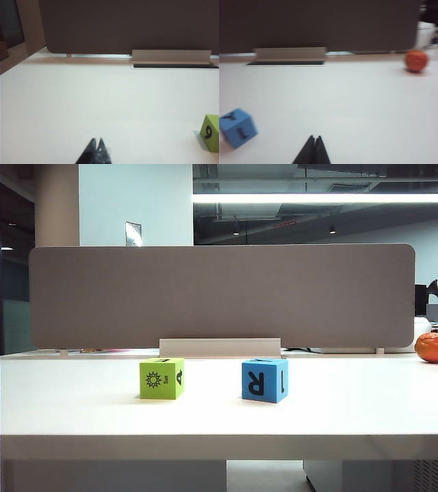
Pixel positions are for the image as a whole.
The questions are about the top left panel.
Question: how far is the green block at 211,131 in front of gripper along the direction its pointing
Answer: ~5.6in

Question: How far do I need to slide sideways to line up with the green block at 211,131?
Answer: right 7.4in

